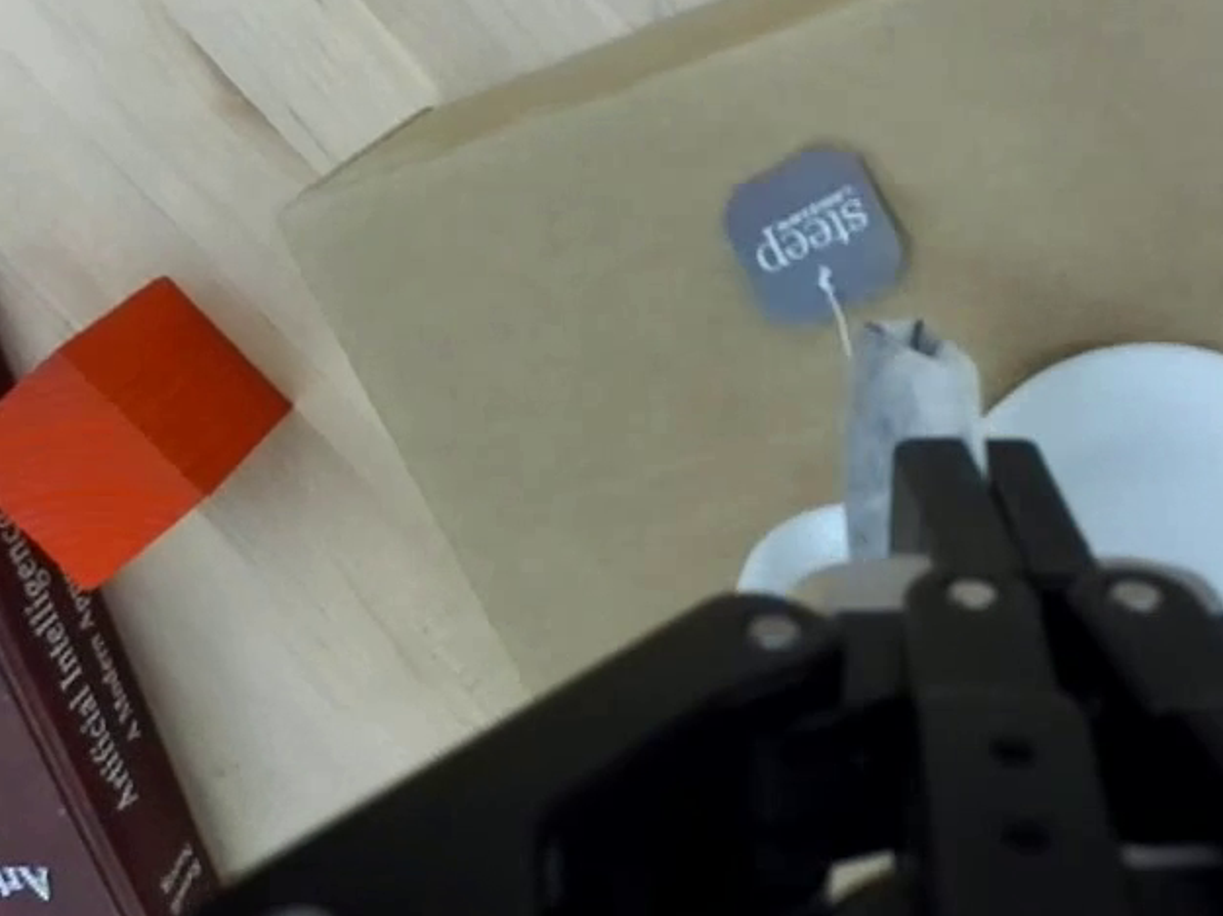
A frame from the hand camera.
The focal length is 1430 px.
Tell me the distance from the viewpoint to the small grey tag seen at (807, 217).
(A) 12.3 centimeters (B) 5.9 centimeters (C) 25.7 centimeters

C

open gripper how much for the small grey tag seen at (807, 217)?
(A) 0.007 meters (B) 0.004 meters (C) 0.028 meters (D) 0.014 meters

C

